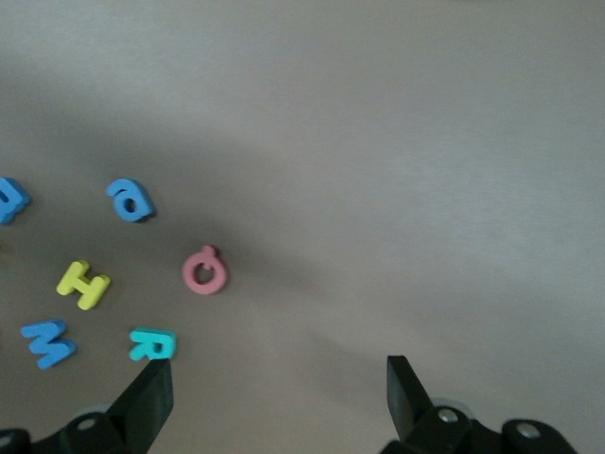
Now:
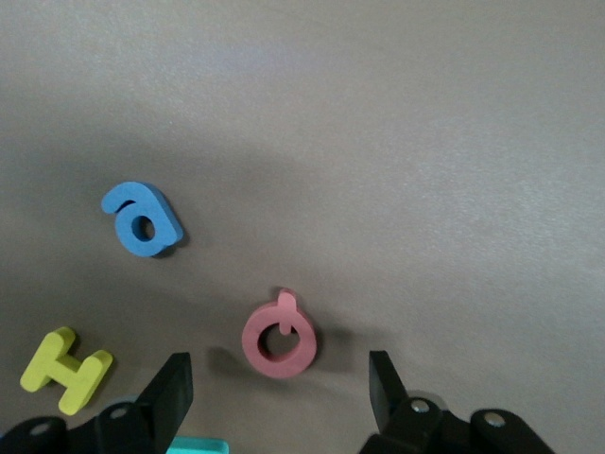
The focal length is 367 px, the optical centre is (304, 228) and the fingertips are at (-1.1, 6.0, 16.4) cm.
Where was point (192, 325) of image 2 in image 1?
[155, 262]
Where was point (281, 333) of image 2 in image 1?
[205, 269]
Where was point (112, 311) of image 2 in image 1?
[110, 252]
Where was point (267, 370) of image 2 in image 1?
[197, 289]
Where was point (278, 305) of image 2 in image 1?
[203, 254]
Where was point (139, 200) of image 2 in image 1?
[128, 189]
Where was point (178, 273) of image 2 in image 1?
[149, 232]
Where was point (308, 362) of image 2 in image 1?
[221, 286]
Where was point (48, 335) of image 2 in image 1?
[73, 263]
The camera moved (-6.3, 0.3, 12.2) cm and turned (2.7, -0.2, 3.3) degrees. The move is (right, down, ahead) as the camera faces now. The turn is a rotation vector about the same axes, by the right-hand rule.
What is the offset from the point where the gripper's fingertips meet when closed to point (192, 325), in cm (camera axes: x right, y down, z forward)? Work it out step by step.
Match in image 1: (155, 262)
Lens distortion: small
With the camera's turn undone = (155, 262) rotated by (-2.7, 0.2, -3.3) degrees = (158, 288)
Shift in y = 288 - 325 = -37 px
Pixels from centre = 288 - 228 = 60 px
Depth = (focal length · move down - pixels from centre · move ahead) / shift = (367 · 0.3 - 60 · 12.2) / (-37) = (110.1 - 732) / (-37) = -621.9 / (-37) = 16.8 cm
Right of the camera = (x - centre x) · depth / focal length = (192 - 304) · 16.8 / 367 = -5.1 cm
Down from the camera = (y - centre y) · depth / focal length = (325 - 228) · 16.8 / 367 = 4.4 cm
From the fingertips = (right, down, depth) - fingertips = (-5.1, 4.4, 16.8) - (-1.1, 6.0, 16.4) = (-4.0, -1.6, 0.4) cm
Would closing now pinch that exact spot? maybe
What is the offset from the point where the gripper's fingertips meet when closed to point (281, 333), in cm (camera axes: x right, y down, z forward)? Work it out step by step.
Match in image 1: (205, 269)
Lens distortion: small
With the camera's turn undone = (205, 269) rotated by (-2.7, 0.2, -3.3) degrees = (209, 292)
Shift in x = 209 - 281 = -72 px
Pixels from centre = 209 - 304 = -95 px
Depth = (focal length · move right - pixels from centre · move ahead) / shift = (367 · (-6.3) - (-95) · 12.2) / (-72) = (-2312.1 - (-1159)) / (-72) = -1153.1 / (-72) = 16.0 cm
Right of the camera = (x - centre x) · depth / focal length = (281 - 304) · 16.0 / 367 = -1.0 cm
Down from the camera = (y - centre y) · depth / focal length = (333 - 228) · 16.0 / 367 = 4.6 cm
From the fingertips = (right, down, depth) - fingertips = (-1.0, 4.6, 16.0) - (-1.1, 6.0, 16.4) = (0.1, -1.4, -0.4) cm
Would closing now pinch that exact spot? maybe
